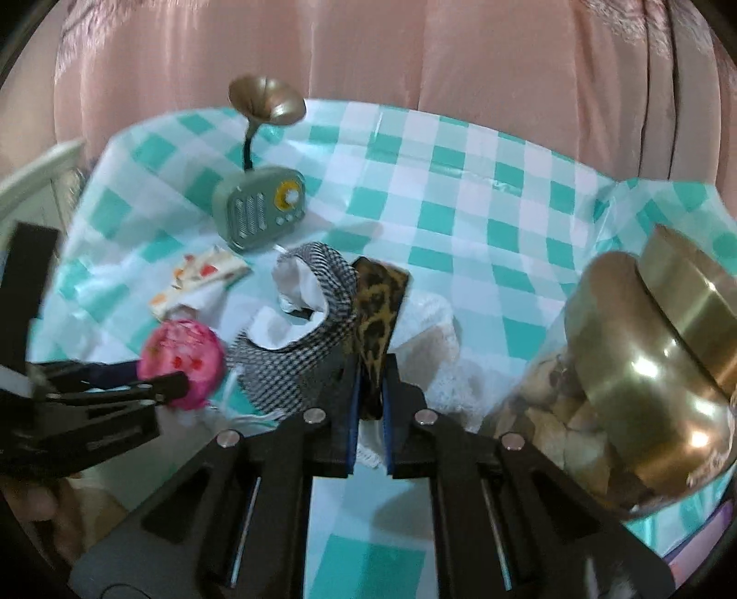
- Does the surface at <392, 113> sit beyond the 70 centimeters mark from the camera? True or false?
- false
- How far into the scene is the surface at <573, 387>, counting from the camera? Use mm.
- It's roughly 96 millimeters from the lens.
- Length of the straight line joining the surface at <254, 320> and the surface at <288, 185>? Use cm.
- That's roughly 20.7 centimeters.
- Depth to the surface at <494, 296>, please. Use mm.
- The camera is 299 millimeters from the surface at <494, 296>.
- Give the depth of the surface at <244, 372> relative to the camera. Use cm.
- About 16.2 centimeters from the camera.
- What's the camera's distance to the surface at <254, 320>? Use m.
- Its depth is about 0.188 meters.
